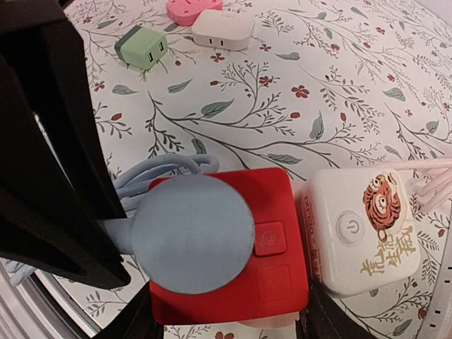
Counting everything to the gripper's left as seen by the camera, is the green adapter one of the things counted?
Yes.
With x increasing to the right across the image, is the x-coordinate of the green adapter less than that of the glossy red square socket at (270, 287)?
Yes.
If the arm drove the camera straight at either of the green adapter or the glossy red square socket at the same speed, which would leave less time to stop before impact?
The glossy red square socket.
